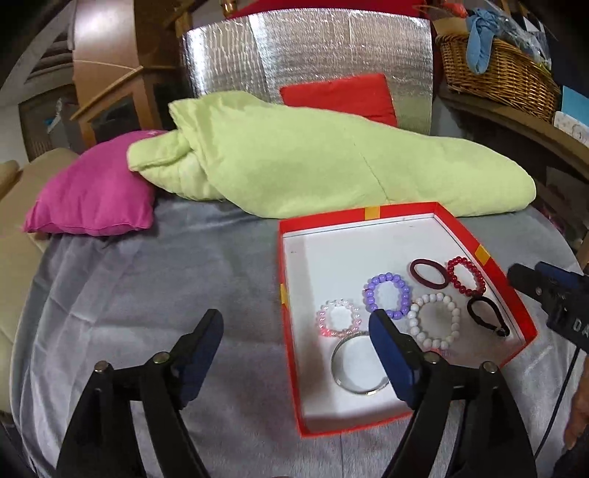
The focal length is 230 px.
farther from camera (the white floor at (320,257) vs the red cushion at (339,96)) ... red cushion
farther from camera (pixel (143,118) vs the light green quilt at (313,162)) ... pixel (143,118)
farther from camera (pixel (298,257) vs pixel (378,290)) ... pixel (298,257)
